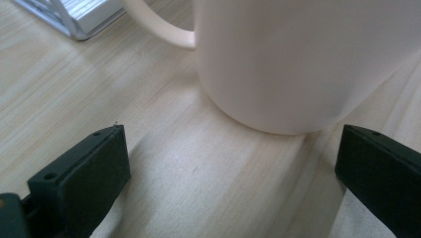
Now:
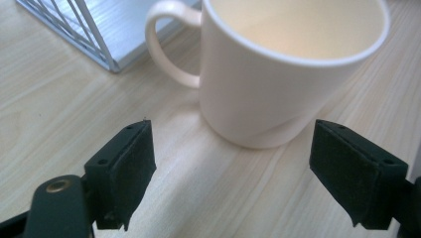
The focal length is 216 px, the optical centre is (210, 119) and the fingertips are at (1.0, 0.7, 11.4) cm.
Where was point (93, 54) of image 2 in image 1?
[49, 15]
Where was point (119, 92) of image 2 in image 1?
[85, 66]
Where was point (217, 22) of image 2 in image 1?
out of view
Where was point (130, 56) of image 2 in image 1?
[98, 13]
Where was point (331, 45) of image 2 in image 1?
out of view
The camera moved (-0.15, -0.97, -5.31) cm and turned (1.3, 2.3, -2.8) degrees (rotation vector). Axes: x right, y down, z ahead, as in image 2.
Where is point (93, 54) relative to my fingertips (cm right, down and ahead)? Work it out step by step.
Same point in image 1: (49, 15)
Lens distortion: small
With the camera's turn undone = (49, 15) rotated by (-1.3, -2.3, 2.8) degrees = (42, 10)
Parallax in x = 42 − 93 = -51 px
Pixels from centre = 42 − 210 = -168 px
Depth = (focal length × move right − pixels from centre × move ahead) ÷ parallax = (216 × (-0.15) − (-168) × (-5.31)) ÷ (-51) = (-32.4 − 892.08) ÷ (-51) = -924.48 ÷ (-51) = 18.1 cm
Right of the camera = (x − centre x) × depth ÷ focal length = (93 − 210) × 18.1 ÷ 216 = -9.8 cm
Down from the camera = (y − centre y) × depth ÷ focal length = (54 − 119) × 18.1 ÷ 216 = -5.4 cm
Offset = (right, down, depth) − fingertips = (-9.8, -5.4, 18.1) − (1.0, 0.7, 11.4) = (-10.8, -6.1, 6.7) cm
Would the fingertips close on that exact spot? no
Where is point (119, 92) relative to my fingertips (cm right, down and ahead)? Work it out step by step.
Same point in image 1: (85, 66)
Lens distortion: small
With the camera's turn undone = (85, 66) rotated by (-1.3, -2.3, 2.8) degrees = (77, 64)
Parallax in x = 77 − 119 = -42 px
Pixels from centre = 77 − 210 = -133 px
Depth = (focal length × move right − pixels from centre × move ahead) ÷ parallax = (216 × (-0.15) − (-133) × (-5.31)) ÷ (-42) = (-32.4 − 706.23) ÷ (-42) = -738.63 ÷ (-42) = 17.6 cm
Right of the camera = (x − centre x) × depth ÷ focal length = (119 − 210) × 17.6 ÷ 216 = -7.4 cm
Down from the camera = (y − centre y) × depth ÷ focal length = (92 − 119) × 17.6 ÷ 216 = -2.2 cm
Offset = (right, down, depth) − fingertips = (-7.4, -2.2, 17.6) − (1.0, 0.7, 11.4) = (-8.4, -2.9, 6.2) cm
Would the fingertips close on that exact spot? no
